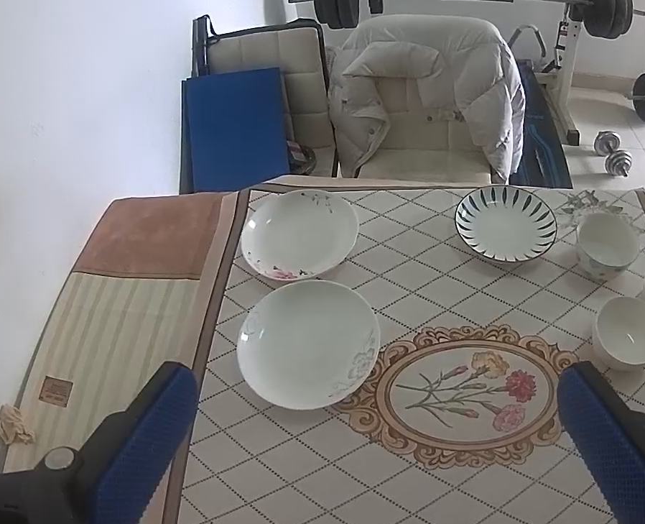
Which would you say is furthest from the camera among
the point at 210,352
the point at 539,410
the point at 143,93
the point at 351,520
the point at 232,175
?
the point at 232,175

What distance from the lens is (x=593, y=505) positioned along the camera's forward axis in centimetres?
42.3

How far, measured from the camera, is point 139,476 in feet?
0.30

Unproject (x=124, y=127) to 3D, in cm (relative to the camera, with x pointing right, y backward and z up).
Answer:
(-49.5, -97.1, 31.8)

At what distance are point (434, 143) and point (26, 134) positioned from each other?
1.12m

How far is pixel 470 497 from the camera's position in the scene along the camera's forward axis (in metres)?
0.47

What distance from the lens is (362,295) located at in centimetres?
69.2

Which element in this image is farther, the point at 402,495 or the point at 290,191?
the point at 290,191

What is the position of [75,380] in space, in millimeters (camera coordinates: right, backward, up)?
(-438, -669, -211)

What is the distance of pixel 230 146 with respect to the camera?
1.25 m

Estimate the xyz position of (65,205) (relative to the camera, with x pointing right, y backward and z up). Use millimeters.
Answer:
(-539, -798, 108)

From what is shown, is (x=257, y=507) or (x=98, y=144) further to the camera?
(x=98, y=144)

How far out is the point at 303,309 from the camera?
680 millimetres

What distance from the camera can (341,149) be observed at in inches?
54.96

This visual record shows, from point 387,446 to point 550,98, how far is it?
2.17 metres

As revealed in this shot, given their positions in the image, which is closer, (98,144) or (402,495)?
(402,495)

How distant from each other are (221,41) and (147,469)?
138.6cm

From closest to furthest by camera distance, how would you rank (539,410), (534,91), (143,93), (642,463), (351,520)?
(642,463) < (351,520) < (539,410) < (143,93) < (534,91)

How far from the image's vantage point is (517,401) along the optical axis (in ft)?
1.77

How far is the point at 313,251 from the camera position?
764 mm

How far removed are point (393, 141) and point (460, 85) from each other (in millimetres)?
284

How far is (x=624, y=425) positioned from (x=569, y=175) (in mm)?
1828

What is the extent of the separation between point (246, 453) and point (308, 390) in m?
0.13
